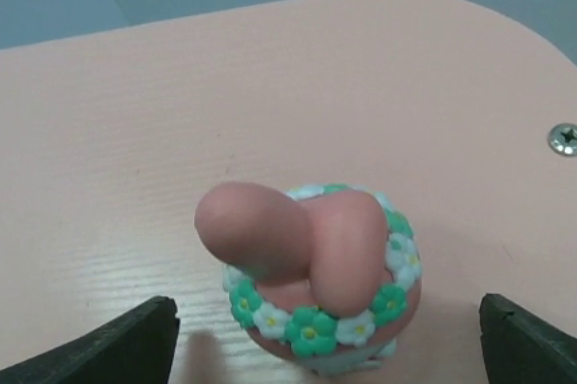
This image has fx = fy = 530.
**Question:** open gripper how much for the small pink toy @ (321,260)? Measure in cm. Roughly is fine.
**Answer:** 4 centimetres

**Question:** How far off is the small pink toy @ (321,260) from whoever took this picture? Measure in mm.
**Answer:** 102 millimetres

